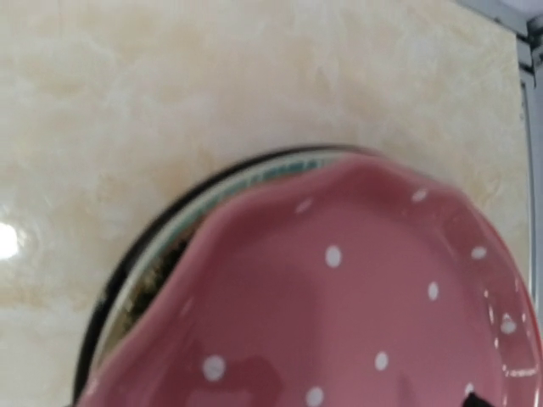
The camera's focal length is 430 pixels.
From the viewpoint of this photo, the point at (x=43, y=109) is seventeen centimetres away.
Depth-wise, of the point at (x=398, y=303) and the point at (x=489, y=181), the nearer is the point at (x=398, y=303).
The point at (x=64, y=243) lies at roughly seventeen centimetres from the camera.
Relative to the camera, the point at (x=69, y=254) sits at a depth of seventeen centimetres.
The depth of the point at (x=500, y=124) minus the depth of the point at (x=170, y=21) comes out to seven centimetres.
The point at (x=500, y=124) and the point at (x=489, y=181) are five centimetres apart.
